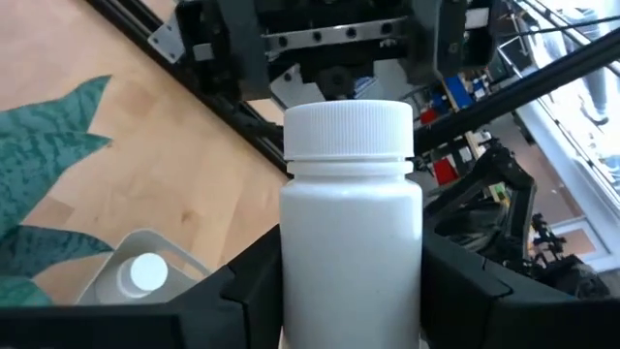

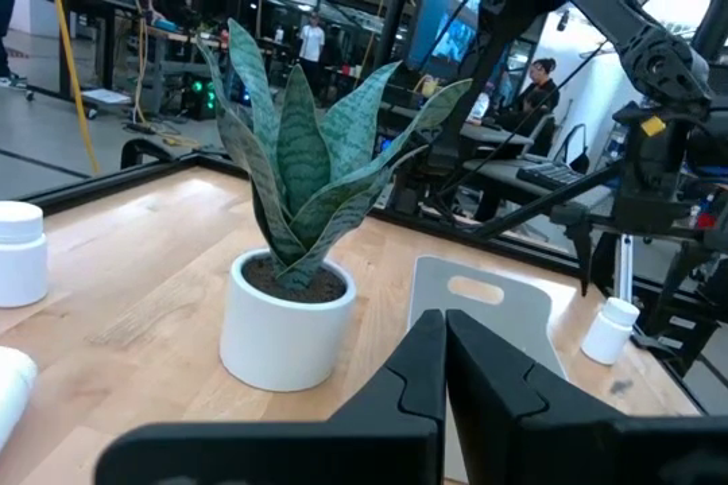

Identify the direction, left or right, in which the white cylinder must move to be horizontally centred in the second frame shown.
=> Left
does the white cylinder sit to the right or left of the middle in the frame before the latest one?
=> Left
